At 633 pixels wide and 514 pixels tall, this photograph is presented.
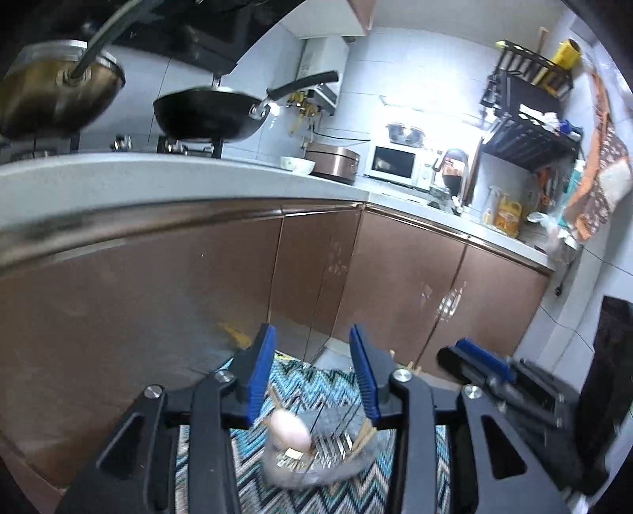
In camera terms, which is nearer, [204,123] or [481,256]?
[204,123]

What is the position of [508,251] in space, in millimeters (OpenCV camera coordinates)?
(774, -60, 732)

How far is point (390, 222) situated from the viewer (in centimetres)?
93.0

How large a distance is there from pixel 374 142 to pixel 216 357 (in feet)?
4.796

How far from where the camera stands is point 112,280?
0.177 meters

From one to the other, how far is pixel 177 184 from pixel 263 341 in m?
0.199

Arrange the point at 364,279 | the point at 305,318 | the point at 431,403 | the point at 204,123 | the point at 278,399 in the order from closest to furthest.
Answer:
1. the point at 431,403
2. the point at 278,399
3. the point at 204,123
4. the point at 305,318
5. the point at 364,279

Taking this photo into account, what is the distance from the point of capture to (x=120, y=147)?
9.25 inches

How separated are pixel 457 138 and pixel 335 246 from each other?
1155mm

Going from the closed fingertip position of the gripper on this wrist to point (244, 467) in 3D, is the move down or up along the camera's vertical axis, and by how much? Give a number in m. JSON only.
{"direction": "down", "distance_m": 0.227}

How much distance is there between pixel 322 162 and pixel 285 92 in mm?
842

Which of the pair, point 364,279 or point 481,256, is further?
point 364,279

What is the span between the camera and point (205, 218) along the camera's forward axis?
0.272 m

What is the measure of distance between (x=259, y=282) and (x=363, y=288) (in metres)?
0.692

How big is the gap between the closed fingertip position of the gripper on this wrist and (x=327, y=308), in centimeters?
83.8

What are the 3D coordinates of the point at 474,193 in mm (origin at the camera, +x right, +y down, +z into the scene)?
(973, -440, 1183)

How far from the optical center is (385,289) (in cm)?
100.5

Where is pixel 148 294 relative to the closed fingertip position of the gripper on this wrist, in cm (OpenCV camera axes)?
(-18.2, -0.4, 9.3)

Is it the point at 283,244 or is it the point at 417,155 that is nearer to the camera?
the point at 283,244

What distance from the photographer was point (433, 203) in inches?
49.95

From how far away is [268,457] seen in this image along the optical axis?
19.9 cm

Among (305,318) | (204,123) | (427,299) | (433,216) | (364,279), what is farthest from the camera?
(364,279)

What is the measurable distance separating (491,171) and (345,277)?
1.124m

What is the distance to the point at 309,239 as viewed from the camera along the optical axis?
0.580 m

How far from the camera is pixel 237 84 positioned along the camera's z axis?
0.789 meters

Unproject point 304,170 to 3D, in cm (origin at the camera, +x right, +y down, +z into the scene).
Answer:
(-4.4, -47.7, 114.0)

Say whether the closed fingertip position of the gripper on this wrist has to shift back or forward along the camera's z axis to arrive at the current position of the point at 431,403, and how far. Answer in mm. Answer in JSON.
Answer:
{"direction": "back", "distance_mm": 70}
